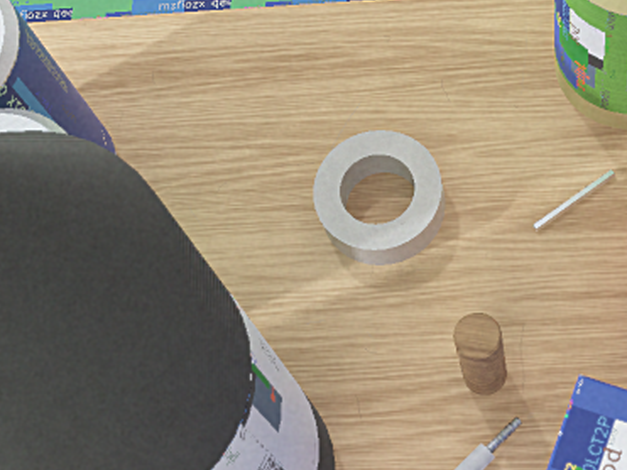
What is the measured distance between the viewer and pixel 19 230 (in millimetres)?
275

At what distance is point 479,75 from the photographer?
0.58 metres

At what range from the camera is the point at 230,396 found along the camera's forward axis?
362mm

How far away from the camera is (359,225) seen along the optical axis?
0.54 meters

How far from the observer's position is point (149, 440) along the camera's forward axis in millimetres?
324

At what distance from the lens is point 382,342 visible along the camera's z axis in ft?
1.77

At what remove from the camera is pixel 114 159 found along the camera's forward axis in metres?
0.32
